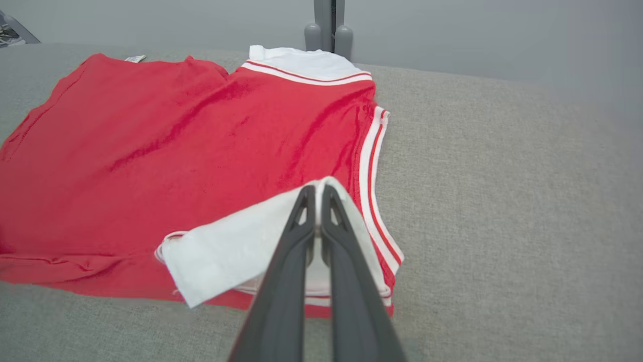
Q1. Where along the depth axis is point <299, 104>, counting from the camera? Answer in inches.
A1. 10.8 in

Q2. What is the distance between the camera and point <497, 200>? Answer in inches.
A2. 8.5 in

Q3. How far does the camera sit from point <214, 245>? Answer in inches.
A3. 5.3 in

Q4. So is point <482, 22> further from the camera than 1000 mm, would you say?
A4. no

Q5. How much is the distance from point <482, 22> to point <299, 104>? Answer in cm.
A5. 44.0 cm

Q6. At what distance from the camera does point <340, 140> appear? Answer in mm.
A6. 246 mm

